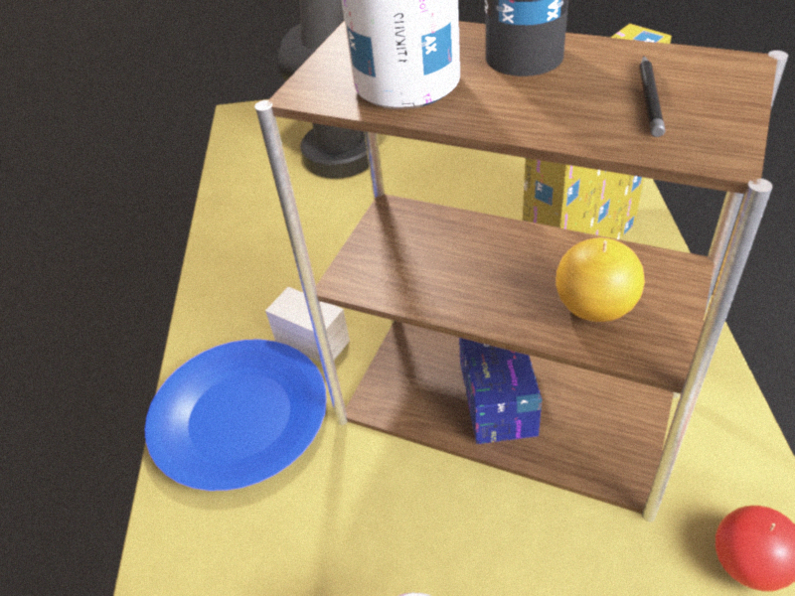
**Question:** How far is the pen at (651,98) from me, looking through this camera? Reply in plain English.
**Answer:** From the lens, the pen at (651,98) is about 49.2 cm away.

**Question:** whether the block at (298,325) is farther from the viewer than the point at (559,108)
(Y/N)
**Answer:** Y

**Question:** Find the distance between the plate at (236,414) and the camera. Reply in plain English.
**Answer:** The estimated depth of the plate at (236,414) from the camera is 86.0 cm.

**Question:** Tell me if the point at (229,443) is farther away than the point at (636,162). (Y/N)
**Answer:** Y

**Question:** Please determine how far apart the box at (500,392) and the point at (625,228) are. Reply in plain English.
**Answer:** The actual distance between the box at (500,392) and the point at (625,228) is close to 38.6 cm.

**Question:** In terms of distance to the camera, which is greater: the point at (315,67) or the box at (500,392)? Reply in plain English.
**Answer:** As for the point at (315,67) and the box at (500,392), the farther away is the box at (500,392).

